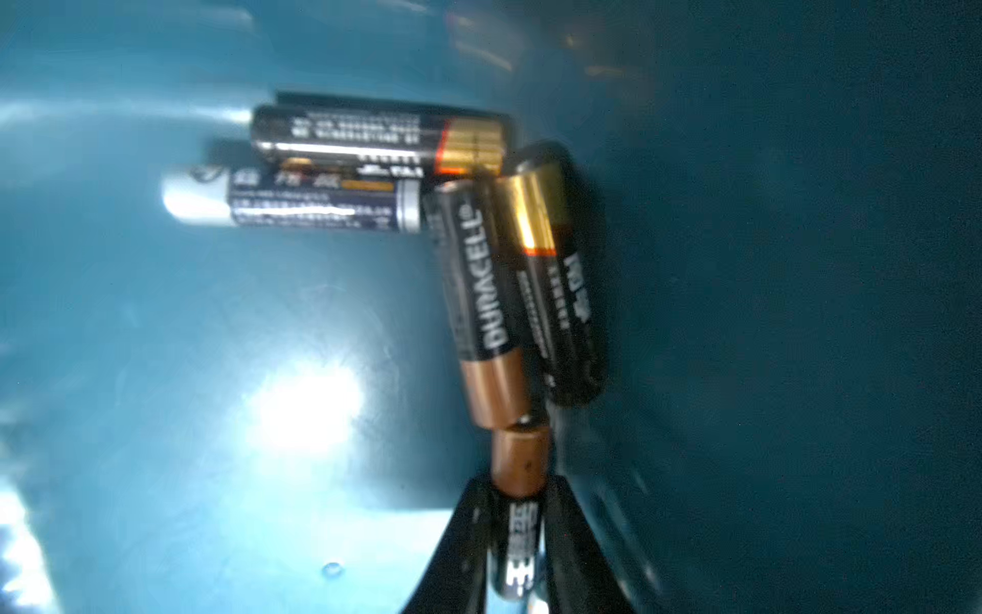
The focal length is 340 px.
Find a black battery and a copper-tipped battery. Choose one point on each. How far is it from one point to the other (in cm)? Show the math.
Black battery: at (537, 186), depth: about 6.4 cm
Copper-tipped battery: at (458, 205), depth: about 6.2 cm
Difference across the image: about 1.5 cm
Depth difference = 6.4 - 6.2 = 0.2 cm
Straight-line distance = sqrt(difference across the image^2 + depth difference^2) = sqrt(1.5^2 + 0.2^2) = 1.5 cm
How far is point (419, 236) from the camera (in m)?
0.074
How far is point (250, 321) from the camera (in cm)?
7.3
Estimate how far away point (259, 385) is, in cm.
7.7
